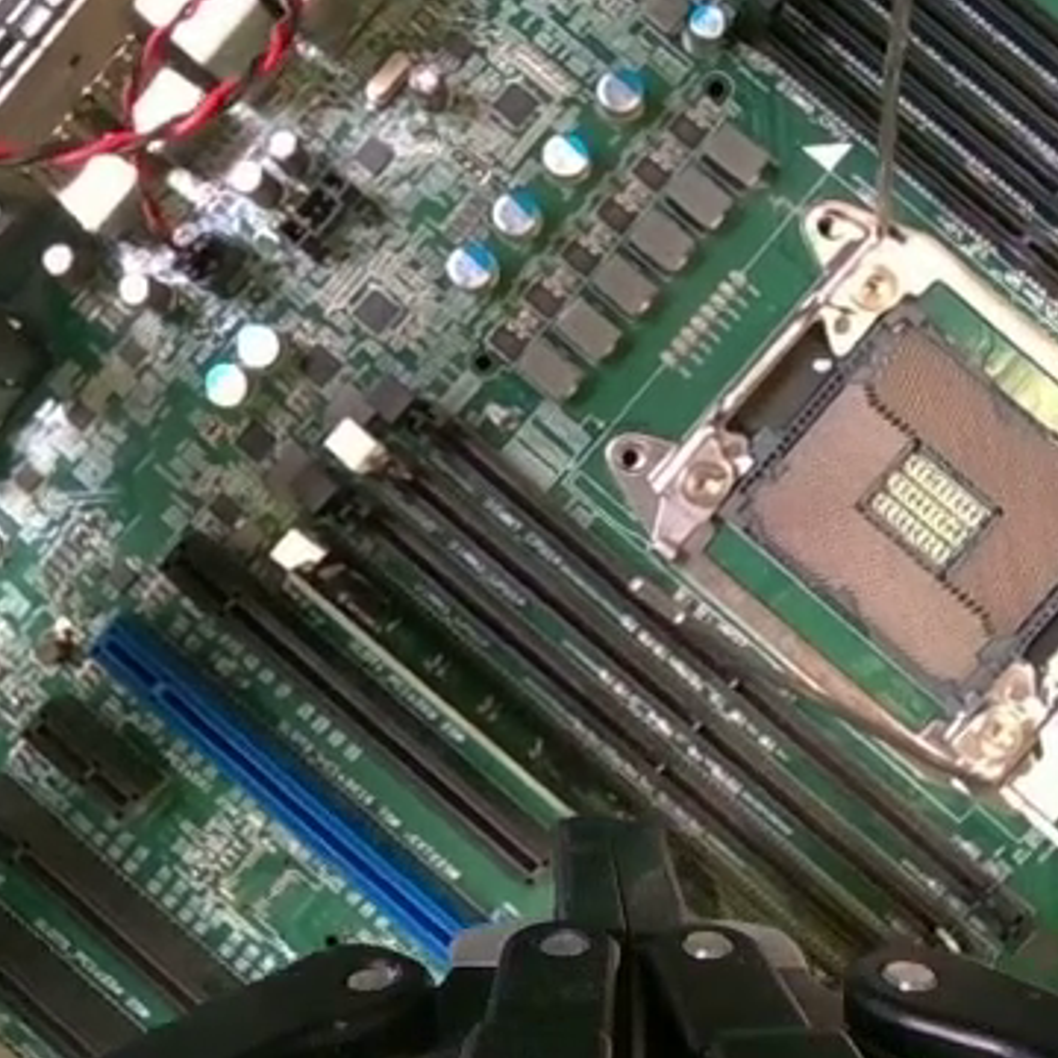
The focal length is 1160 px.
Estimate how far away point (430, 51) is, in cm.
21.7
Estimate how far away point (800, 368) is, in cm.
21.3
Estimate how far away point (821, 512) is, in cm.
21.2
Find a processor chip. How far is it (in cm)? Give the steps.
Location: (924, 506)
Edges: (809, 406), (1052, 609)
Apparent size = √((1052 - 809)² + (609 - 406)²) = 317 px
Actual size ≈ 5.8 cm
Depth = focal length × actual size / apparent size = 1160 × 5.8 / 317 = 21.2 cm
